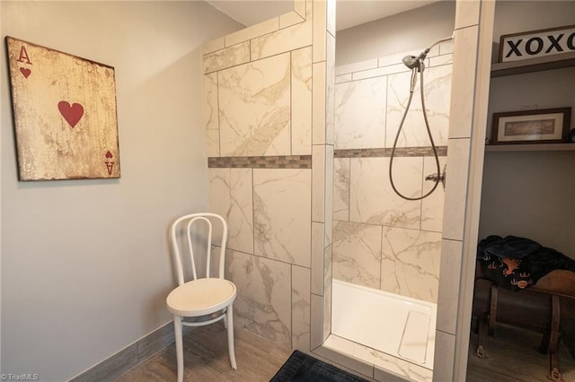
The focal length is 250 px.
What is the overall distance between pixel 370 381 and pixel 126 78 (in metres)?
2.26

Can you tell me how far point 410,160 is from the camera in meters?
2.05

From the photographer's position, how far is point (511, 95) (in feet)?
5.94

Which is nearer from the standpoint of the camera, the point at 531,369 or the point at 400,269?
the point at 531,369

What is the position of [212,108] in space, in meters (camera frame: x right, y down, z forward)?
(-0.58, -0.63, 1.92)

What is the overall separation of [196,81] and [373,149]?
1.56 metres

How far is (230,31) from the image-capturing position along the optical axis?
216 centimetres

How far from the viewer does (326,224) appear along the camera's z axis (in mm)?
1522

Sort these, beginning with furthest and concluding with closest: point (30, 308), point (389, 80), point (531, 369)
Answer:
point (389, 80), point (531, 369), point (30, 308)

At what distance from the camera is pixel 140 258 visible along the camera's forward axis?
1623 millimetres

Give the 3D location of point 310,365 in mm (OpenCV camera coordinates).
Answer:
(142, 1080, 1549)

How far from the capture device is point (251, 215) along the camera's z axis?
1.81m

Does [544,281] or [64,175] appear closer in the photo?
[64,175]

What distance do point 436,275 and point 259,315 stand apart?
1.44 metres

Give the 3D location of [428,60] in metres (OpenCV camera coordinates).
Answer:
(1.08, -1.00, 1.92)

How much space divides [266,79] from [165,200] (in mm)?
1072

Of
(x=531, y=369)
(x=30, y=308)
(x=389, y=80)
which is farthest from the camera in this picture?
(x=389, y=80)

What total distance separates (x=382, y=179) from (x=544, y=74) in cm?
125

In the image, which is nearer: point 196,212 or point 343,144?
point 196,212

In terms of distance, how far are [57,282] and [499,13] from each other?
128 inches

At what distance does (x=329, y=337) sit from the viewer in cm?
164

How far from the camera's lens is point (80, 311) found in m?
1.37

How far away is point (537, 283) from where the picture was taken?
1561 millimetres
